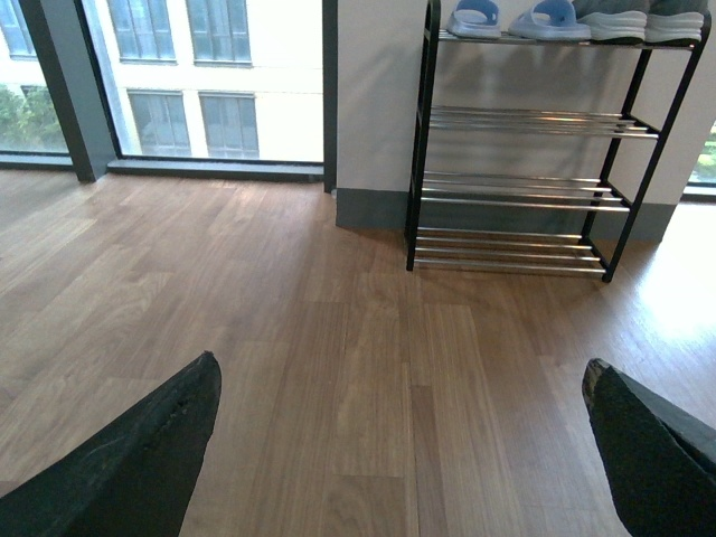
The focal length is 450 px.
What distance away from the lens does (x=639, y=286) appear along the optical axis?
103.3 cm

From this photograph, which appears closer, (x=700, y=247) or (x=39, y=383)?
(x=39, y=383)

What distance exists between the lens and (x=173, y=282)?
3.369ft

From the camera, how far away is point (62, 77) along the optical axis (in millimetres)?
1395

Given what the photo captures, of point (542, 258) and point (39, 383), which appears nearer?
point (39, 383)

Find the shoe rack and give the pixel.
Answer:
(526,147)

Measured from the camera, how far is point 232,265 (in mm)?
1092

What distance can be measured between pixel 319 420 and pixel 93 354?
17.78 inches

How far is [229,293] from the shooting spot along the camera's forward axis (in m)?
0.990

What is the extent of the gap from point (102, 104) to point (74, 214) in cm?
46.4

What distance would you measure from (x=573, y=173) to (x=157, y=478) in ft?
4.187

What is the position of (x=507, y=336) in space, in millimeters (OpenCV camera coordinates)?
(295, 122, 875)

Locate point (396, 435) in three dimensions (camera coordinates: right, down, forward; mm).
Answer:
(60, 247, 681)

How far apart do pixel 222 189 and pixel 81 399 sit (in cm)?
91.8

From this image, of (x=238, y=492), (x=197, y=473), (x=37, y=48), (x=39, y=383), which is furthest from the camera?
(x=37, y=48)

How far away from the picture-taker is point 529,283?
1035 millimetres

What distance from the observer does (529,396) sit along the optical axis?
748mm

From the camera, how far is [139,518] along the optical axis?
71 mm
